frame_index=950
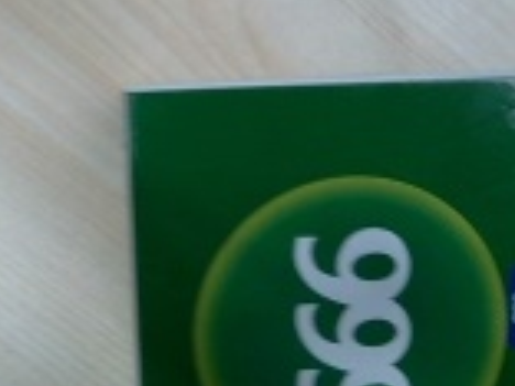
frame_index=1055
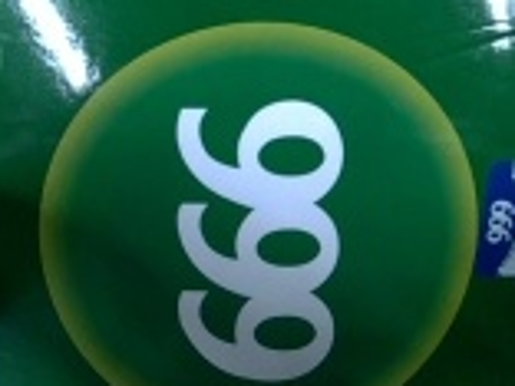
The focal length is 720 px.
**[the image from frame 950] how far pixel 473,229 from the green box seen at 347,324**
Roughly 1.1 inches.

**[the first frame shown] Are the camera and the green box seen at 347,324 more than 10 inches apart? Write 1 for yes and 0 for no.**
0

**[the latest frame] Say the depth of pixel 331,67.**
Roughly 3.2 inches.

